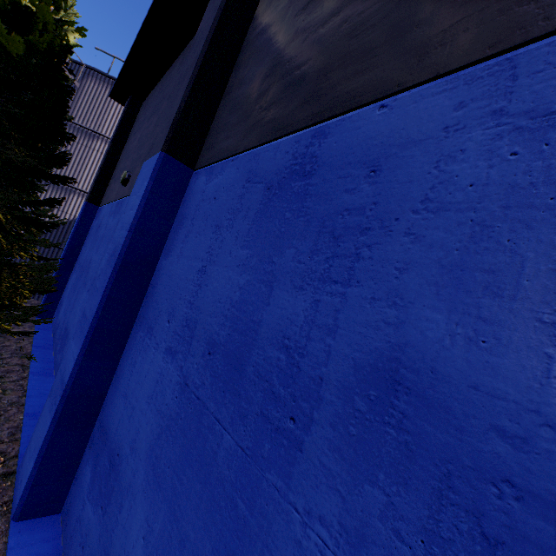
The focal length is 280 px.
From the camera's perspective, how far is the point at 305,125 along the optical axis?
7.80 feet

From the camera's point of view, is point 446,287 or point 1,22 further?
point 1,22

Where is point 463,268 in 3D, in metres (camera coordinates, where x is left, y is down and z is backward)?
(-0.78, -0.04, -1.17)

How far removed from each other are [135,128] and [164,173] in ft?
32.0

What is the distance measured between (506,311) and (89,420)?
4.71 meters

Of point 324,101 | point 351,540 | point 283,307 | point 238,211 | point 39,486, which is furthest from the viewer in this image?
point 39,486

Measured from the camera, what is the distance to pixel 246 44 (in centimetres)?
425

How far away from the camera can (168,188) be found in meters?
3.97

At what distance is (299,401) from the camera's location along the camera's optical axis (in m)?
1.55

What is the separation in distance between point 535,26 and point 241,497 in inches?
111

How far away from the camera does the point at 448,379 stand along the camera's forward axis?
1.09 metres

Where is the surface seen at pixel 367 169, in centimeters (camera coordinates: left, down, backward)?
(-55, -67, -173)

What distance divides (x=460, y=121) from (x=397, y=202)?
0.47 m

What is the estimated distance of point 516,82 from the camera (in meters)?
1.25

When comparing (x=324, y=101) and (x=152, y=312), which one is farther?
(x=152, y=312)

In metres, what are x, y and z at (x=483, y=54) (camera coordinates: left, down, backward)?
(-1.04, -1.13, -1.41)

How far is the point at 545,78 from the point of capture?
1.17 meters

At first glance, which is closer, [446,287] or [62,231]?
[446,287]

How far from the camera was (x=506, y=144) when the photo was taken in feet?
3.94

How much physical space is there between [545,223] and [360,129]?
1.24 m

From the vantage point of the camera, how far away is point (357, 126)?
6.27 ft

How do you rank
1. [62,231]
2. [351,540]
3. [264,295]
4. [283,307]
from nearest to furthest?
1. [351,540]
2. [283,307]
3. [264,295]
4. [62,231]

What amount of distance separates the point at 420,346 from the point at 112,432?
3661 mm
